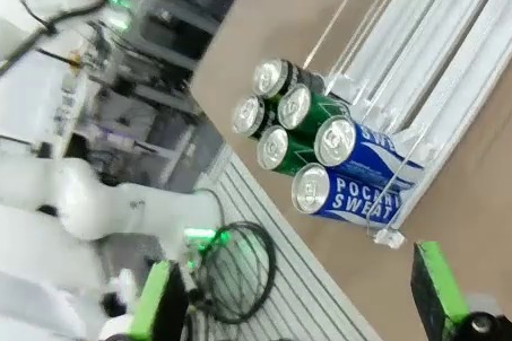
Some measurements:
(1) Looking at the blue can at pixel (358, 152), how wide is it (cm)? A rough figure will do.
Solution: 5cm
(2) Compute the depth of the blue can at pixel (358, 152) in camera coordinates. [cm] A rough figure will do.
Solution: 39cm
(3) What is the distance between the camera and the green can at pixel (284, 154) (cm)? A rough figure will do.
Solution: 45cm
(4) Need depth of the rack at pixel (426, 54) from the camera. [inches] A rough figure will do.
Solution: 20in
